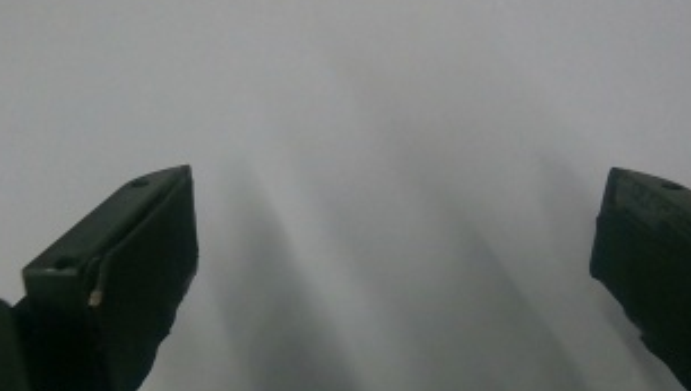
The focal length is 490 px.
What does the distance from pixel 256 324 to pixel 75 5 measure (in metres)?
0.131

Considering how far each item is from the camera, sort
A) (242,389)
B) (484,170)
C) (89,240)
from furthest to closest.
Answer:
(484,170) → (242,389) → (89,240)

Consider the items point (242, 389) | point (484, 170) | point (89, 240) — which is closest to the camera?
point (89, 240)

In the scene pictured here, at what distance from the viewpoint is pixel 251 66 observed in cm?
15.4

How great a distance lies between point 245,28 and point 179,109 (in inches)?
1.43

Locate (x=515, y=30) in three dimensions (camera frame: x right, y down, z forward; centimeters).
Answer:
(5.5, -5.3, 15.6)

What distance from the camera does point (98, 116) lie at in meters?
0.148

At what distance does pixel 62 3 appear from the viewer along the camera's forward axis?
6.63 inches

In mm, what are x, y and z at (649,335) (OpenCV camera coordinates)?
(49, 23, 81)

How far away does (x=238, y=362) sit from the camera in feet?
0.387

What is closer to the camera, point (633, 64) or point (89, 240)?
point (89, 240)

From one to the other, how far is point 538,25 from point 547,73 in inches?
0.76

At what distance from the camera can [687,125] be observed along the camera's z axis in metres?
0.139

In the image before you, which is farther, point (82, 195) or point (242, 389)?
point (82, 195)

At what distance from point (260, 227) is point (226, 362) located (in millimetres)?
34

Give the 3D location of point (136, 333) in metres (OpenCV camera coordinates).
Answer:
(-0.030, 0.020, 0.072)

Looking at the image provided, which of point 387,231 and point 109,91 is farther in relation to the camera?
point 109,91

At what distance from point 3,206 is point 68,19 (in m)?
0.070

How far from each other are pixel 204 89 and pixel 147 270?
3.52 inches

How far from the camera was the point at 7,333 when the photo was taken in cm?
5.8

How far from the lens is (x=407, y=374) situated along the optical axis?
0.116 m

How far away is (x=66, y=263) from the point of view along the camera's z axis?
0.208 feet

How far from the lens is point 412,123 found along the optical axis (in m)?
0.143
